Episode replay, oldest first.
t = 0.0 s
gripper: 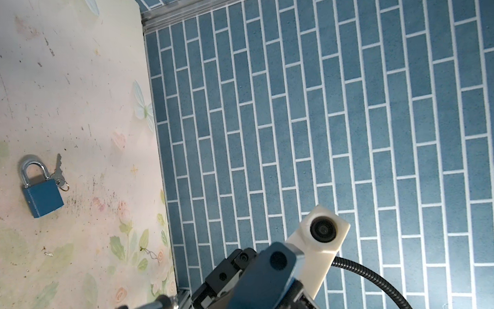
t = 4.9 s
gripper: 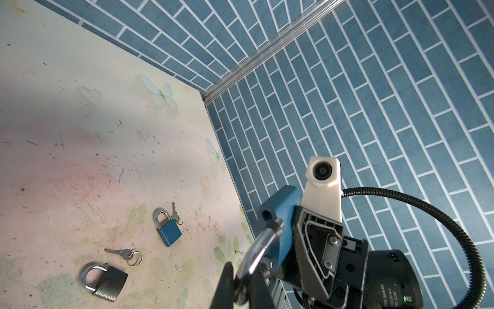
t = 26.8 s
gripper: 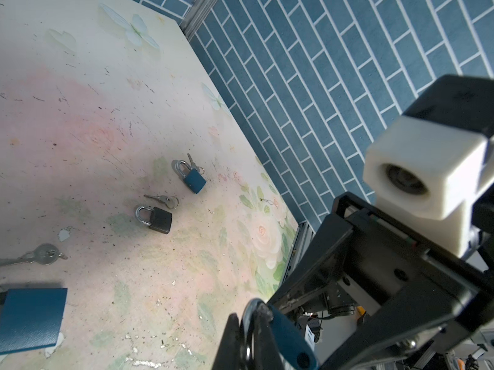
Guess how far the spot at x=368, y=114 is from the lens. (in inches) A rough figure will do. 24 in
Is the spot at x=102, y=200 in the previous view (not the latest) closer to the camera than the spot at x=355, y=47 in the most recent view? Yes
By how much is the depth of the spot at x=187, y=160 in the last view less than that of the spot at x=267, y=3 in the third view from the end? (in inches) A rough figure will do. 8 in
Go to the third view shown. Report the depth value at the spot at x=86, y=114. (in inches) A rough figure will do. 12 in
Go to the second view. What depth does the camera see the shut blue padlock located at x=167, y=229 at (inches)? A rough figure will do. 13 in
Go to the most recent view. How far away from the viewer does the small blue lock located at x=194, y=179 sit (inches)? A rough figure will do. 15 in
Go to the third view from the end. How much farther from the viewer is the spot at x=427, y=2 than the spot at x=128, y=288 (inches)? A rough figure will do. 9 in
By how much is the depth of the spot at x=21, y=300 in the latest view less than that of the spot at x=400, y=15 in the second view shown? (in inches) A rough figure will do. 12 in
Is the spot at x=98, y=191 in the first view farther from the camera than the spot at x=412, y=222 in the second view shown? No
